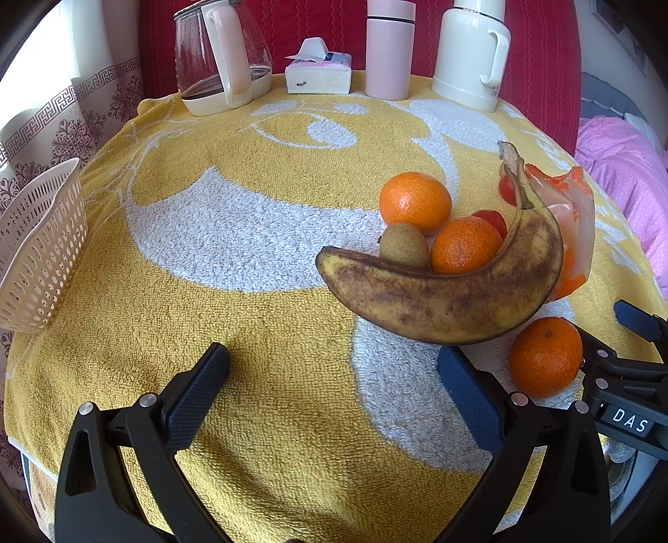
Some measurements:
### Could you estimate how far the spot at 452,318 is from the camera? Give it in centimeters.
8.7 centimeters

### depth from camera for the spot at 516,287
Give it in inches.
3.1 inches

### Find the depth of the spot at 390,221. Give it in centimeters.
13.7 centimeters

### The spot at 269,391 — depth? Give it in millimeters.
100 millimeters

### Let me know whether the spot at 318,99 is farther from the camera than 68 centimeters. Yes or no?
no

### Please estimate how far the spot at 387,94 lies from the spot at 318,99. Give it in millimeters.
97 millimeters

